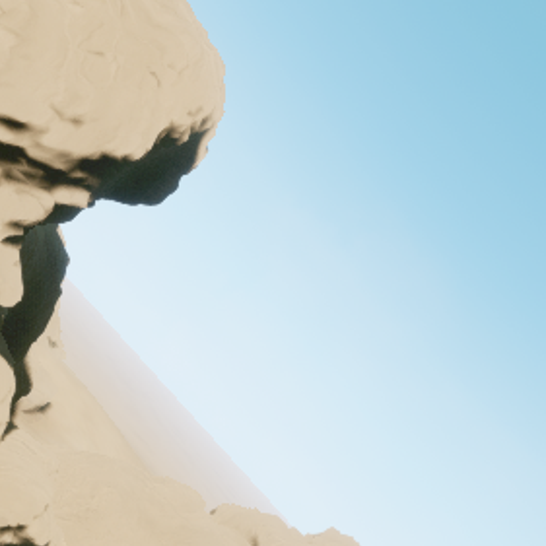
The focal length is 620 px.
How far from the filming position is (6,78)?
32.0m

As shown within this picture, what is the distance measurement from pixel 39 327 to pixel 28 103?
124 feet

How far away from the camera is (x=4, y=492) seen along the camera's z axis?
4832 cm

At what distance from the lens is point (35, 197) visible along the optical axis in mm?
35373

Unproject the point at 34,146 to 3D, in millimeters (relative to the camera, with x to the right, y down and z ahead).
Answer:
(-12779, -6400, 33632)

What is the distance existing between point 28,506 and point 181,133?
32.7 metres

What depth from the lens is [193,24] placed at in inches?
1722

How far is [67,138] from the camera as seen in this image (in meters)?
34.0

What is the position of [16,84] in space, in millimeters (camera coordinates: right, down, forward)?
(-12943, -9063, 32228)

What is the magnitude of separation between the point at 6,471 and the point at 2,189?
27.9 meters

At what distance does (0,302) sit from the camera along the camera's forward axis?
114 ft

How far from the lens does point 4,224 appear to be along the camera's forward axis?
34.7m

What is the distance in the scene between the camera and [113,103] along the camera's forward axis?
3561 cm

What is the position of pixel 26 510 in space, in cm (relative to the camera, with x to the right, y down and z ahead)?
(-2112, 2018, 4820)

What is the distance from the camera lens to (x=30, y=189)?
1374 inches
